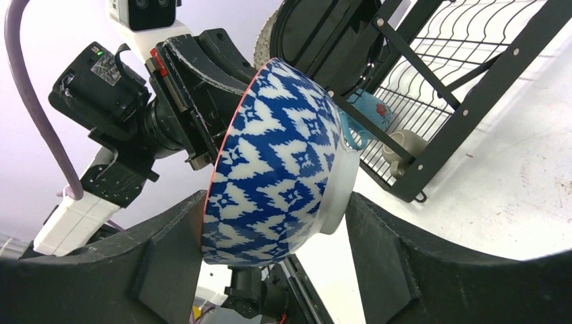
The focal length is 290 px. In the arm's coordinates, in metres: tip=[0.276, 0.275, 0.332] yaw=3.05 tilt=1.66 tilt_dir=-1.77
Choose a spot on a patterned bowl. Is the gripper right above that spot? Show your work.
Patterned bowl: at (284, 172)
Going straight down, the gripper lands: below the picture
Offset right in the picture ≈ 0.030 m
Offset up in the picture ≈ -0.017 m (as if seen from straight overhead; perspective puts the point's pixel above the landing spot)
Picture right, in the arm's axes = (cos(yaw), sin(yaw)) = (cos(3.05), sin(3.05)) = (-0.996, 0.091)
Picture up, in the arm's axes = (-sin(yaw), cos(yaw)) = (-0.091, -0.996)
Move = offset right · picture right + offset up · picture up = 0.030 · (-0.996, 0.091) + (-0.017) · (-0.091, -0.996) = (-0.028, 0.020) m
Goal = tip + move = (0.276, 0.275) + (-0.028, 0.020) = (0.248, 0.295) m
Distance to move = √((-0.028)² + 0.020²) = 0.034 m
Lined up (within 0.02 m)? 0.034 ≥ 0.02, so no
